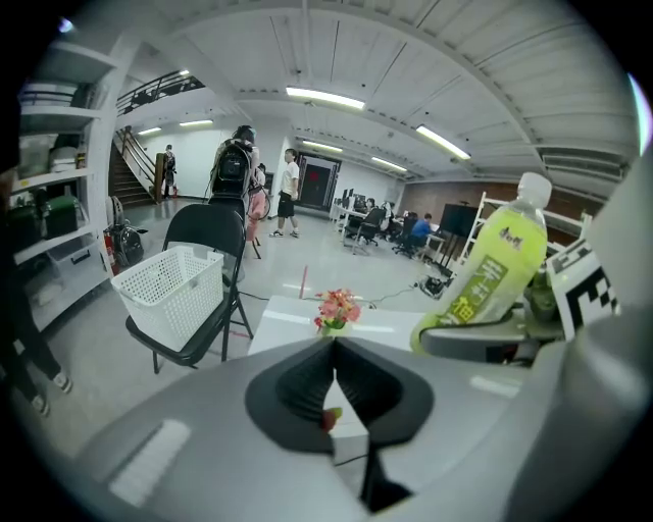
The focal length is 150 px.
Operator: Depth estimate for pixel (340, 168), please.
(A) 2071 centimeters (B) 1020 centimeters (C) 4207 centimeters (D) 502 centimeters
Robot: D
Operator: Which is the more distant of pixel (261, 347) and pixel (339, 202)?
(A) pixel (339, 202) (B) pixel (261, 347)
Robot: A
Operator: Between pixel (285, 267) and pixel (459, 208), which is further from where the shot was taken?
(A) pixel (285, 267) (B) pixel (459, 208)
Robot: B
Operator: Estimate the depth separation of pixel (253, 257) relative to pixel (242, 271).
(A) 35 centimeters (B) 50 centimeters (C) 24 centimeters
Robot: A
